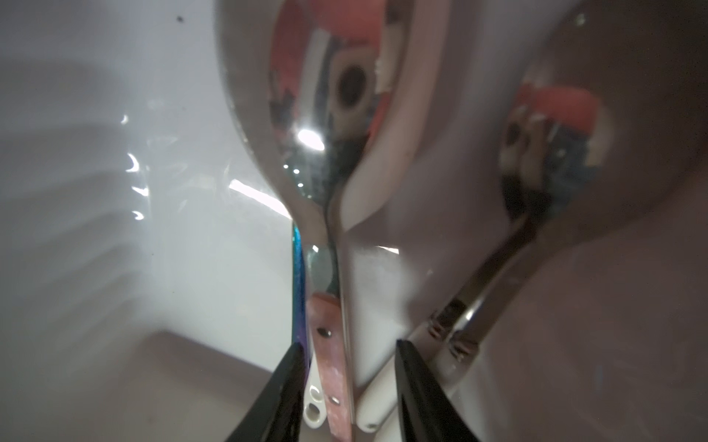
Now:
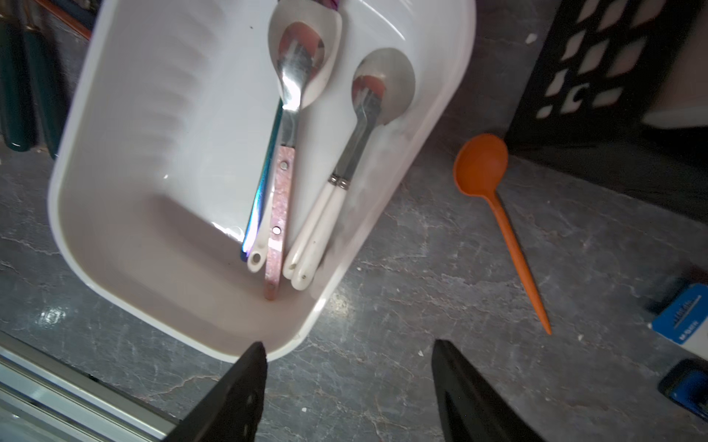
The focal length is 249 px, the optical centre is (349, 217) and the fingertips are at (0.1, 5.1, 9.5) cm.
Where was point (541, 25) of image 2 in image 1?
out of view
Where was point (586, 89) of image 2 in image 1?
out of view
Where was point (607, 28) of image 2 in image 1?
out of view
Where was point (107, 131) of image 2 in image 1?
out of view
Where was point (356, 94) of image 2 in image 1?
[497, 158]
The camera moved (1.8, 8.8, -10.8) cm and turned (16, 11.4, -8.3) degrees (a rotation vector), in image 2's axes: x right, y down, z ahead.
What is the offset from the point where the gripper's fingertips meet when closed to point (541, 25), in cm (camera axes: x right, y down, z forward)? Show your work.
Match in image 1: out of view, so can't triangulate
Depth ~ 17.3 cm
Right of the camera ~ 13.4 cm
Down from the camera ~ -12.5 cm
Offset = (right, down, depth) - fingertips = (13.4, -12.5, 17.3) - (0.1, 5.1, 9.5) = (13.3, -17.6, 7.8) cm
Between the fingers? no
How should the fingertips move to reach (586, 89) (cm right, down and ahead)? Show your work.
Match in image 1: out of view, so can't triangulate
Depth ~ 13.3 cm
Right of the camera ~ 12.7 cm
Down from the camera ~ -6.4 cm
Offset = (right, down, depth) - fingertips = (12.7, -6.4, 13.3) - (0.1, 5.1, 9.5) = (12.6, -11.5, 3.8) cm
Between the fingers? no
